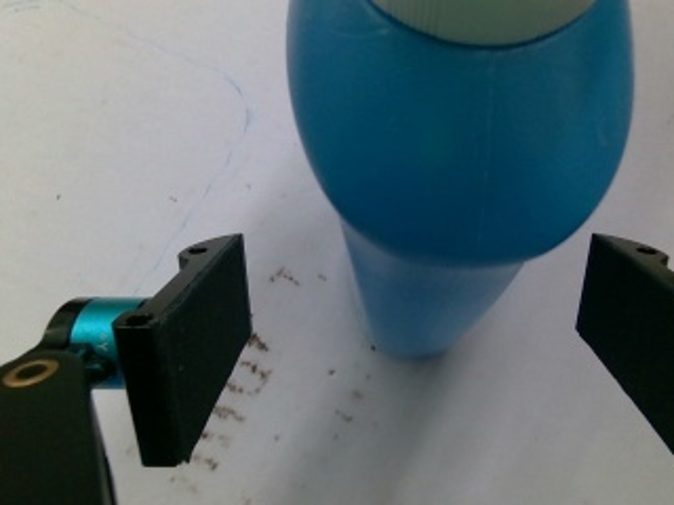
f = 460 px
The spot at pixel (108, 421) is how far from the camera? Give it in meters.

0.212

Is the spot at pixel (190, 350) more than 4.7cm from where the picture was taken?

yes

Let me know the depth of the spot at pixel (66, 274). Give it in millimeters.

235

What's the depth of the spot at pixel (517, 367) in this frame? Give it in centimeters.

20.4

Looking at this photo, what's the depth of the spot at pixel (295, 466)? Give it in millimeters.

200

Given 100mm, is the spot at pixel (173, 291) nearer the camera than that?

yes

